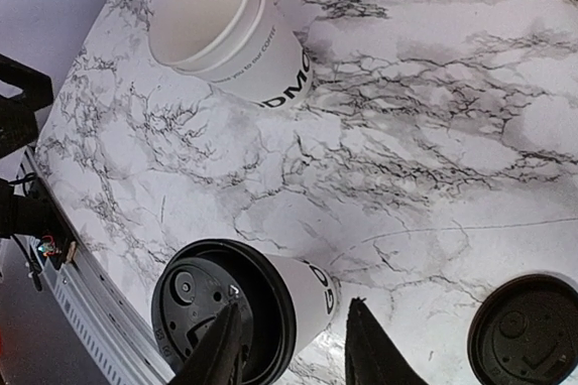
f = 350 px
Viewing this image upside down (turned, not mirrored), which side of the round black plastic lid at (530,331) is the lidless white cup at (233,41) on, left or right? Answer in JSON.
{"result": "right"}
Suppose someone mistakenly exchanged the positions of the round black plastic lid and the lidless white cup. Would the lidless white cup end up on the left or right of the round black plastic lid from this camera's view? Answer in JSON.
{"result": "right"}
